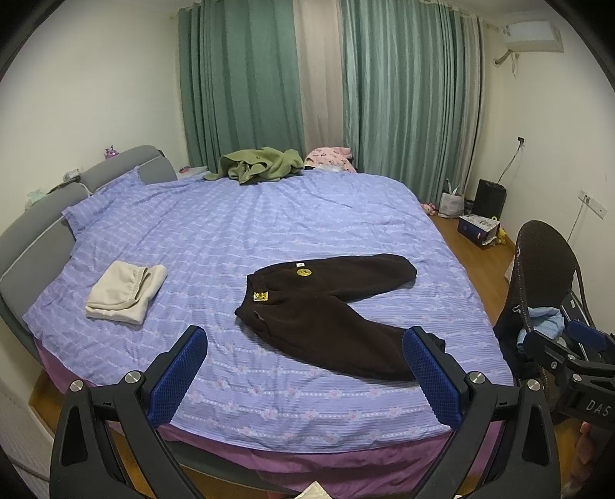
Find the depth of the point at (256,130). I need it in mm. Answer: 2175
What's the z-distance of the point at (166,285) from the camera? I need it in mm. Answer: 697
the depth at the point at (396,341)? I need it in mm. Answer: 487
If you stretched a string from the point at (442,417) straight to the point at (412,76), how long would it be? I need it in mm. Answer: 2592
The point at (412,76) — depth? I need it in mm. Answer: 1587
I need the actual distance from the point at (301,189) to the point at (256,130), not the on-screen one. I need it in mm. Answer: 1360
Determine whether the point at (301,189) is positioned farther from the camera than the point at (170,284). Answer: Yes
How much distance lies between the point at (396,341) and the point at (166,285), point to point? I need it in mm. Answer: 714
